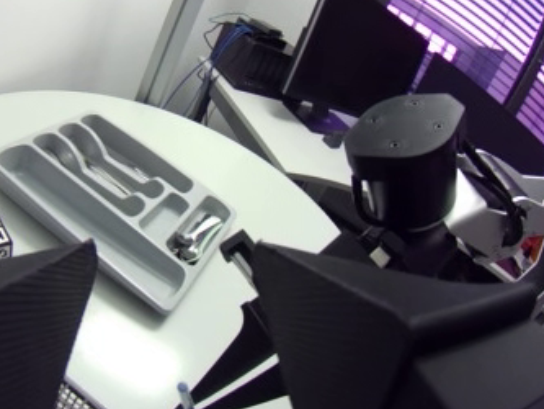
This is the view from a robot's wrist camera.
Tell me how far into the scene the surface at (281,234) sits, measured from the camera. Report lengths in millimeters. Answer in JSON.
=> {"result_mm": 773}
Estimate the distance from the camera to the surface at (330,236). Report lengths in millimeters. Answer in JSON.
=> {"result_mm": 868}
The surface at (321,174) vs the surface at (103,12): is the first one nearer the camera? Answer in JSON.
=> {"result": false}
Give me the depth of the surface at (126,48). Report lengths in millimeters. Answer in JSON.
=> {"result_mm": 1059}
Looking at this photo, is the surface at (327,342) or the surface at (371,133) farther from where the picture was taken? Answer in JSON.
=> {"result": "surface at (371,133)"}
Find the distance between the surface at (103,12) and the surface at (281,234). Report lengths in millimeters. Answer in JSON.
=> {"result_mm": 755}
